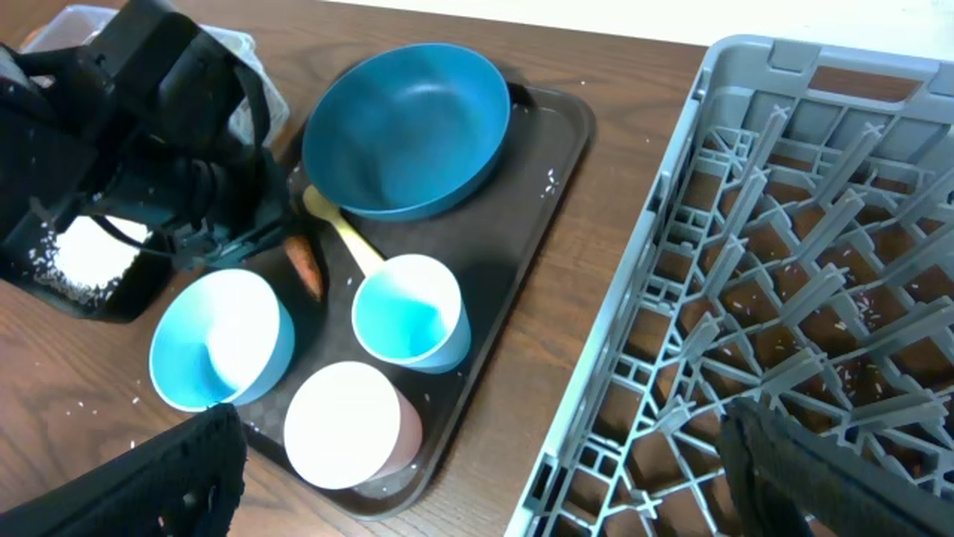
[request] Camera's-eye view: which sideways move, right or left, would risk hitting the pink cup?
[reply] left
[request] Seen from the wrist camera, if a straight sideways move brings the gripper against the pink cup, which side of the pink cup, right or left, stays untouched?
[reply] left
